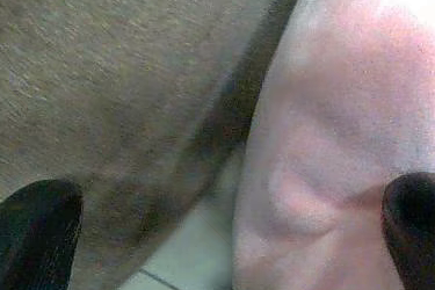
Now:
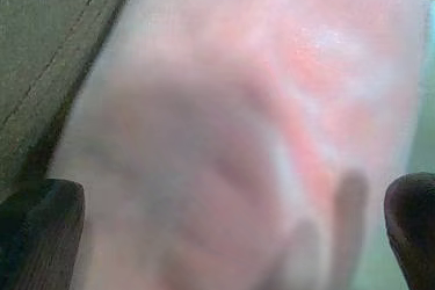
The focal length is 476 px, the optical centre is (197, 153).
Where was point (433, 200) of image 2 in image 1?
on the gripper
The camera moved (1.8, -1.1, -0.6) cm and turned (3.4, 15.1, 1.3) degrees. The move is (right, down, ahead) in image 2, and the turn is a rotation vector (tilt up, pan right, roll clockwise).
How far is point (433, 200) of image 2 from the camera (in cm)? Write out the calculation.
In image 1: it moves with the camera, so can't triangulate
Estimated depth ≈ 8.9 cm
